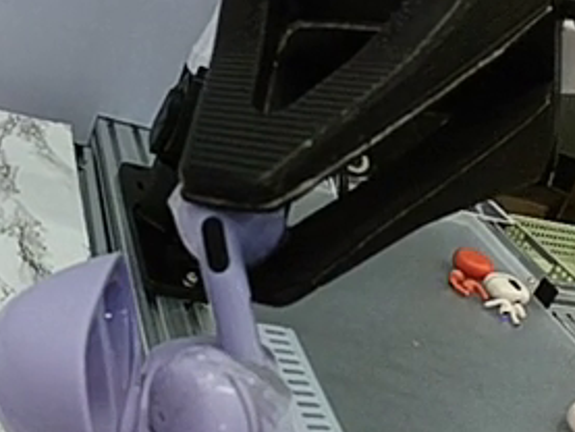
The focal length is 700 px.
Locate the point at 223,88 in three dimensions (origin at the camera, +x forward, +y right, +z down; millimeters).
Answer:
(110, -10, -20)

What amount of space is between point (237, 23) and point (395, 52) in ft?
0.10

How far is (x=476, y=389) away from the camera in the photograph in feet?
1.88

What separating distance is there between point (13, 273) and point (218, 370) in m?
0.41

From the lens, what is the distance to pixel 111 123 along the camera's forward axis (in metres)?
0.75

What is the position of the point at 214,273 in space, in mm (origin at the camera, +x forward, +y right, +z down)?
(99, -10, 8)

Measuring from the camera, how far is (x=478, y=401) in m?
0.55

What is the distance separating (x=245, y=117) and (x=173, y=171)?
0.45m

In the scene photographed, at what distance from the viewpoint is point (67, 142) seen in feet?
2.17

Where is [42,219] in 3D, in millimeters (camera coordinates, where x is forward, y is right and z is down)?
(525, -190, 4)

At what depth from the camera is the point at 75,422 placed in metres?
0.08

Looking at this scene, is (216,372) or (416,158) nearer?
(216,372)

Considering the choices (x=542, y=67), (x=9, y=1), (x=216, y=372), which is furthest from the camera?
(x=9, y=1)

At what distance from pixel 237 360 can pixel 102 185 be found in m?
0.56

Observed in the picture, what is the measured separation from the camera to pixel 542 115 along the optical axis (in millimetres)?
138

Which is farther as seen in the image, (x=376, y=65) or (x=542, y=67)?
(x=542, y=67)

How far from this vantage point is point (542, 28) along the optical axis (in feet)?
0.44

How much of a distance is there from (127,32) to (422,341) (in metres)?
0.43

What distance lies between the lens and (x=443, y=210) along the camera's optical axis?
0.13 meters

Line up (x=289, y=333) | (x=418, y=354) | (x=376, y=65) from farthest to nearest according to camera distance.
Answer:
(x=418, y=354) > (x=289, y=333) > (x=376, y=65)

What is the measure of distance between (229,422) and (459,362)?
1.830ft

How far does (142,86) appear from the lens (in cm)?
74.8

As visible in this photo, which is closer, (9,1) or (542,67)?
(542,67)
